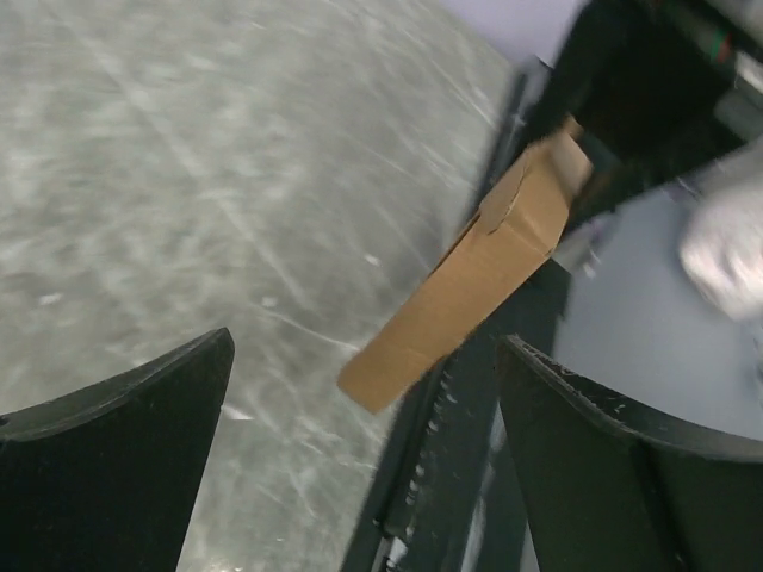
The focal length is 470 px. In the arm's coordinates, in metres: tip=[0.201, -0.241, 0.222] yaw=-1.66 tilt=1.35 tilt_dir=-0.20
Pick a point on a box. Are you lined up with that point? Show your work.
Box: pixel (513, 235)
Going straight down, the gripper lands at: (233, 431)
Error right in the picture ≈ 0.055 m
Error up in the picture ≈ 0.048 m
Picture right, in the arm's axes = (cos(yaw), sin(yaw)) = (cos(-1.66), sin(-1.66)) = (-0.089, -0.996)
Picture up, in the arm's axes = (-sin(yaw), cos(yaw)) = (0.996, -0.089)
Move = error right × picture right + error up × picture up = 0.055 × (-0.089, -0.996) + 0.048 × (0.996, -0.089) = (0.043, -0.059) m
Target = tip + move = (0.201, -0.241) + (0.043, -0.059) = (0.244, -0.300) m
Length of the move = √(0.043² + (-0.059)²) = 0.073 m
Lined up (within 0.02 m)? 0.073 ≥ 0.02, so no
